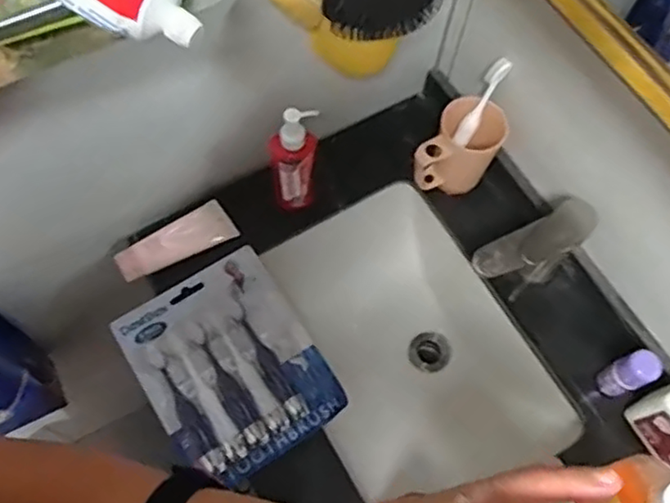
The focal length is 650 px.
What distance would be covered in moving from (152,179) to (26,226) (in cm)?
15.1

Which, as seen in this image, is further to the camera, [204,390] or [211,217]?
[211,217]

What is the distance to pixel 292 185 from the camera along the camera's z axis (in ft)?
2.58

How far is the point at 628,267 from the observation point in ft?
2.51

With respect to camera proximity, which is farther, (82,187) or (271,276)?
(271,276)

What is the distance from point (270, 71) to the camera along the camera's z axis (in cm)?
73.0

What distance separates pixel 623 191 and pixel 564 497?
0.52 metres

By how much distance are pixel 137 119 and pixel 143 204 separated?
0.15 metres

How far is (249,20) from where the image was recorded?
2.128 ft

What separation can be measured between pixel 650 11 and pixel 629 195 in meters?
0.53

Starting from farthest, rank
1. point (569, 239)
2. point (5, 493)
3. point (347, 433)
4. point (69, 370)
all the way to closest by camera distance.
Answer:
point (69, 370) → point (347, 433) → point (569, 239) → point (5, 493)

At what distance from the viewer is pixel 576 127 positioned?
0.75 m

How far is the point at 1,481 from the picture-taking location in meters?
0.38

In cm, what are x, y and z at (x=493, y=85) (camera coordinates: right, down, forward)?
(18.7, -19.6, 77.0)

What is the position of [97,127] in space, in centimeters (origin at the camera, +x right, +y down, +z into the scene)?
(-24.5, -12.7, 67.0)

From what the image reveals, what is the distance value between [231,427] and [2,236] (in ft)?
1.10

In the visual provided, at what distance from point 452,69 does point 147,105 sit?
0.41m

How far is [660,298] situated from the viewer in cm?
74.5

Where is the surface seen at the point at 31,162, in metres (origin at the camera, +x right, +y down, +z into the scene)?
(-0.310, -0.091, 0.663)

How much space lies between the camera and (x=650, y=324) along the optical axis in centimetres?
75.5

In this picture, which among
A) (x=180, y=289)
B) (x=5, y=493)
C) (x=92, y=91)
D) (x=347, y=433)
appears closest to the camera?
(x=5, y=493)

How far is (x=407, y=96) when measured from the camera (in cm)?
93.0

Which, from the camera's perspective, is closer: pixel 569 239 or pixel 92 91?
pixel 92 91
